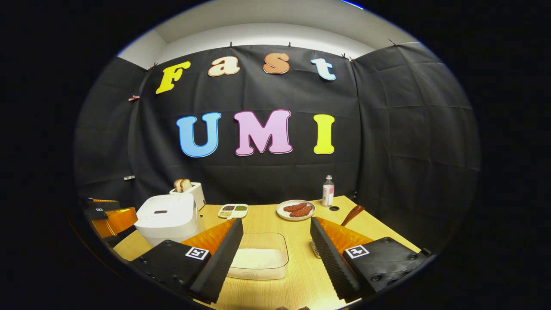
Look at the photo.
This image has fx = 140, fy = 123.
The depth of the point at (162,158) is 700 millimeters.
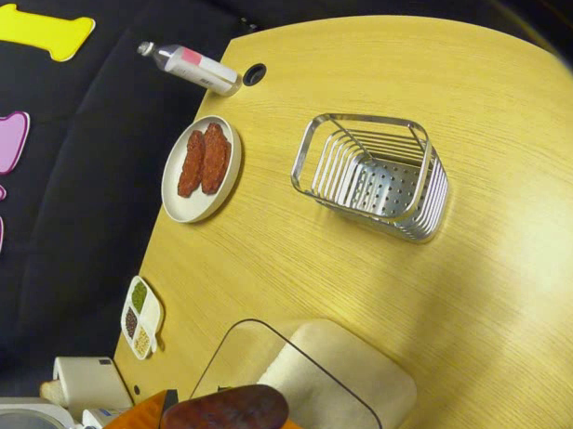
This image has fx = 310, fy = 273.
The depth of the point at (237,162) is 445 millimeters.
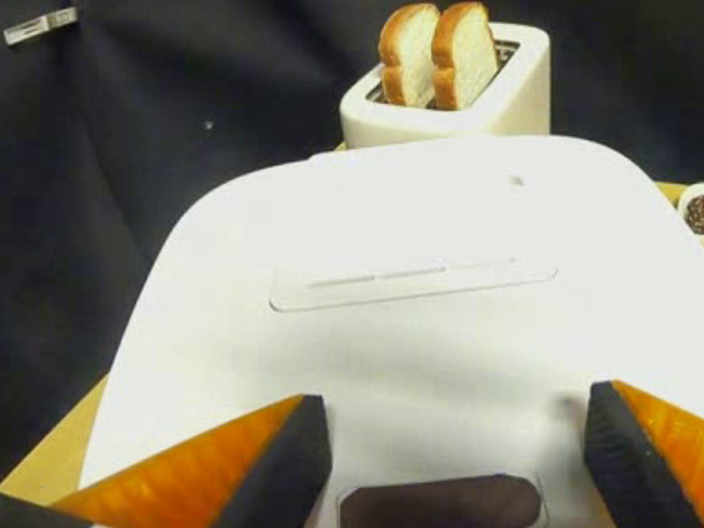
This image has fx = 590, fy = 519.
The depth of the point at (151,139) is 813 millimeters.
